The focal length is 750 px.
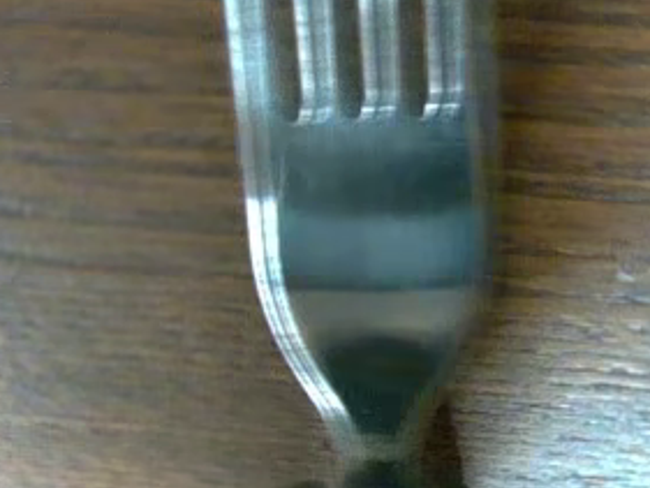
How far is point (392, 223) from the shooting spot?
84 mm

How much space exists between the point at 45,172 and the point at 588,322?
0.068m

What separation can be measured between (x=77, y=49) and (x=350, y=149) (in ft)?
0.112

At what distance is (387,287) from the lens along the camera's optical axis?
0.281 ft

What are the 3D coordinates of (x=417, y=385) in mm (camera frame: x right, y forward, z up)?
(11, 89, -17)

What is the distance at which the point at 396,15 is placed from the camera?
0.258ft

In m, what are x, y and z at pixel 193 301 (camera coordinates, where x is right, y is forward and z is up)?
(-0.016, 0.095, -0.007)

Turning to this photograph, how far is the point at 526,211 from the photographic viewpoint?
0.086 metres

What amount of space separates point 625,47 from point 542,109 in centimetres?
1.1

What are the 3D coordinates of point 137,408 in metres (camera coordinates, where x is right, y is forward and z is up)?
(-0.024, 0.100, -0.021)

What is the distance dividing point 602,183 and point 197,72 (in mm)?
48

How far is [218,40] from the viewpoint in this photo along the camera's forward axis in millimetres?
86

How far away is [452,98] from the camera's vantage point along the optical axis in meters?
0.080

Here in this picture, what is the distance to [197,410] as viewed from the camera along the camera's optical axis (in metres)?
0.098

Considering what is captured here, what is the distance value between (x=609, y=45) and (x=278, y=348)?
0.053 metres

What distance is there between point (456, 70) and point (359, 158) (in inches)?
0.55

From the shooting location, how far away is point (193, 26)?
8.6cm

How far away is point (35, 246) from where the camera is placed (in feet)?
0.314
